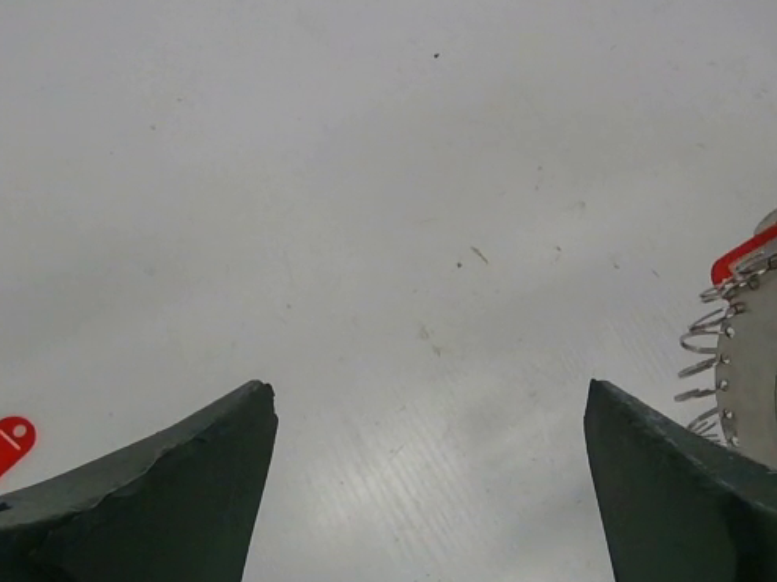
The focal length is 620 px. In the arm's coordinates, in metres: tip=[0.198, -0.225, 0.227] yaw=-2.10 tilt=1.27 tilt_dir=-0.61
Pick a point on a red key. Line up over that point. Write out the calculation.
Red key: pixel (7, 442)
Spot straight below the gripper: (341, 485)
Error right in the image ~ -0.170 m
Error up in the image ~ 0.015 m
Image right, in the arm's axes = (cos(yaw), sin(yaw)) = (cos(-2.10), sin(-2.10)) = (-0.505, -0.863)
Image up, in the arm's axes = (-sin(yaw), cos(yaw)) = (0.863, -0.505)
Move = error right * image right + error up * image up = -0.170 * (-0.505, -0.863) + 0.015 * (0.863, -0.505) = (0.099, 0.139) m
Goal = tip + move = (0.198, -0.225) + (0.099, 0.139) = (0.297, -0.086) m
Length of the move = sqrt(0.099**2 + 0.139**2) = 0.171 m
Lined up already (within 0.02 m)? 0.171 >= 0.02, so no
